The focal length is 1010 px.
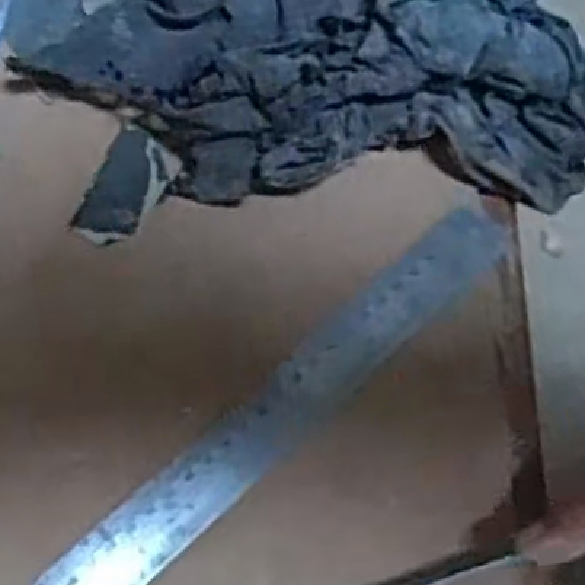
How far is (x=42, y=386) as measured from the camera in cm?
41.6

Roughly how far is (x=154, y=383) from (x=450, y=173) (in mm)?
160

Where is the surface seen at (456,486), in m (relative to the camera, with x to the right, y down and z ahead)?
(0.061, 0.074, 0.407)

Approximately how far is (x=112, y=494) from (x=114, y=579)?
0.107 feet

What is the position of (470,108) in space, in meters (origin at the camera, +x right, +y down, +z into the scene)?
(0.075, -0.080, 0.447)

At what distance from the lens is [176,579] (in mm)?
386

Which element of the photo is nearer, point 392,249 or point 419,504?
point 419,504

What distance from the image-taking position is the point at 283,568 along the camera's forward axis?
0.392 metres

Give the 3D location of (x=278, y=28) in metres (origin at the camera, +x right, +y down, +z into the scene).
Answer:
(-0.006, -0.116, 0.443)

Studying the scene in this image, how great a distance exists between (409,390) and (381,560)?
2.67 inches

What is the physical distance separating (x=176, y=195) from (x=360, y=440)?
0.132 m

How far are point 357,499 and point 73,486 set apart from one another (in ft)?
0.363

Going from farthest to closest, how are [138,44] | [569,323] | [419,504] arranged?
[569,323] > [138,44] > [419,504]

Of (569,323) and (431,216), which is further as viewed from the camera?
(569,323)

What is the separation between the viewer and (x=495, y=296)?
0.440m

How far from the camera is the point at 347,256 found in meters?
0.445

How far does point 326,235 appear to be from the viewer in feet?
1.467

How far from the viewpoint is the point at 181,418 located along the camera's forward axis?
414 millimetres

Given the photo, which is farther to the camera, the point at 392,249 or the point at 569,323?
the point at 569,323

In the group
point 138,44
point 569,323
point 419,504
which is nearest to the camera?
point 419,504

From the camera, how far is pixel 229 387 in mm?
421

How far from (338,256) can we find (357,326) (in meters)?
0.033

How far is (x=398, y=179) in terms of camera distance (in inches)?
18.13
